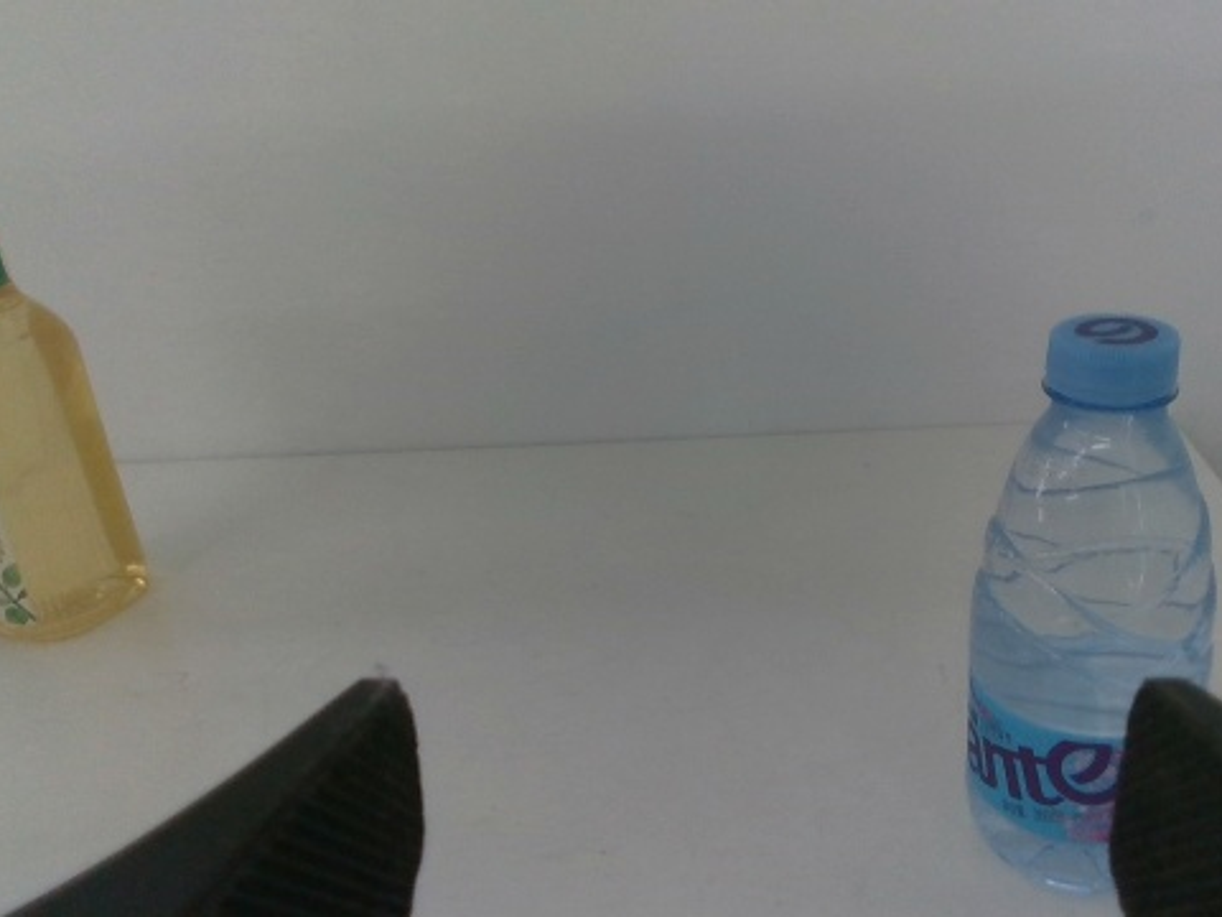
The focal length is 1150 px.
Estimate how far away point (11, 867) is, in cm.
35.6
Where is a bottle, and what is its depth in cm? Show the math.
Position in the image: (1095, 584)
Edge pixels: (974, 597), (1213, 610)
Span in pixels = √((1213 − 974)² + (610 − 597)²) = 239 px
Actual span ≈ 6.1 cm
Depth = focal length × actual span ÷ span in pixels = 1150 × 6.1 ÷ 239 = 29.4 cm
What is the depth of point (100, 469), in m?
0.50
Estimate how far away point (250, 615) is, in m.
0.48
